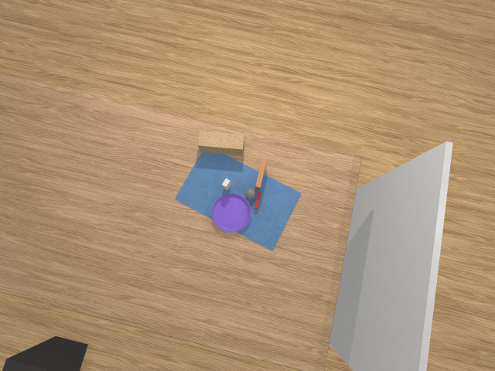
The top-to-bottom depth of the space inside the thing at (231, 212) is 1.3 centimeters.
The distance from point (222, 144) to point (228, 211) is 24.1 centimeters.
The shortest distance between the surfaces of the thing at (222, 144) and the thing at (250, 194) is 13.3 centimeters.
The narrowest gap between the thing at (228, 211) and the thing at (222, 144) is 15.0 centimeters.
